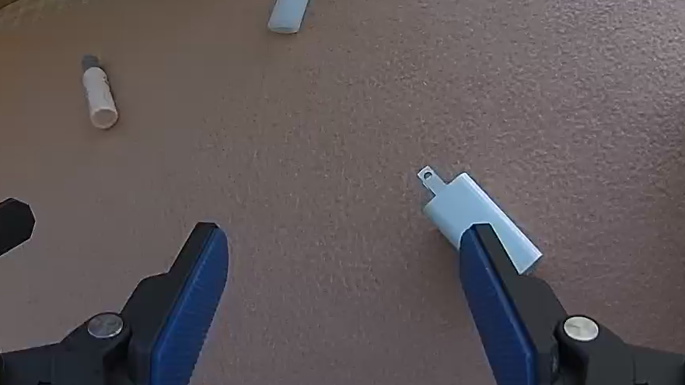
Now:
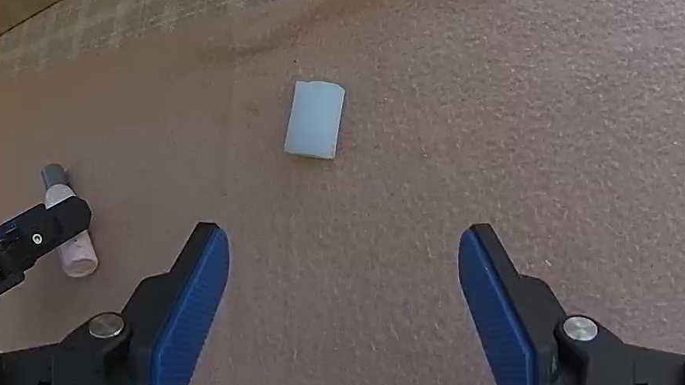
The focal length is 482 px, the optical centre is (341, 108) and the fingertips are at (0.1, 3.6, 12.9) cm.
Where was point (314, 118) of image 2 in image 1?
[288, 7]
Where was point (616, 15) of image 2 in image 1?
out of view
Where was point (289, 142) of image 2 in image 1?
[271, 22]
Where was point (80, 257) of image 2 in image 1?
[104, 107]
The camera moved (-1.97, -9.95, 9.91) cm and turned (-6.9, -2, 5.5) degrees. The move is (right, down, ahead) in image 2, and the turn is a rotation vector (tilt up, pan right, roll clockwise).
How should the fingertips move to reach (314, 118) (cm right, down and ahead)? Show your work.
Same point in image 1: (288, 7)
Lens distortion: small
Without the rotation = (288, 7) rotated by (6.9, 2, -5.5) degrees = (291, -50)
Disparity in y = -50 - 118 = -168 px
Pixels from centre = -50 - 108 = -158 px
Depth = (focal length * move down - pixels from centre * move ahead) / disparity = (482 * (-9.95) - (-158) * 9.91) / (-168) = (-4795.9 - (-1565.78)) / (-168) = -3230.12 / (-168) = 19.2 cm
Right of the camera = (x - centre x) * depth / focal length = (314 - 341) * 19.2 / 482 = -1.1 cm
Down from the camera = (y - centre y) * depth / focal length = (118 - 108) * 19.2 / 482 = 0.4 cm
Offset = (right, down, depth) - fingertips = (-1.1, 0.4, 19.2) - (0.1, 3.6, 12.9) = (-1.2, -3.2, 6.3) cm
Between the fingers? no
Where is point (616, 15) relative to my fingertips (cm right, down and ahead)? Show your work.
Same point in image 1: out of view, so can't triangulate
Estimated depth ≈ 15.9 cm
Right of the camera ≈ 10.5 cm
Down from the camera ≈ -3.5 cm
Offset = (right, down, depth) - fingertips = (10.5, -3.5, 15.9) - (0.1, 3.6, 12.9) = (10.4, -7.1, 3.0) cm
Between the fingers? no
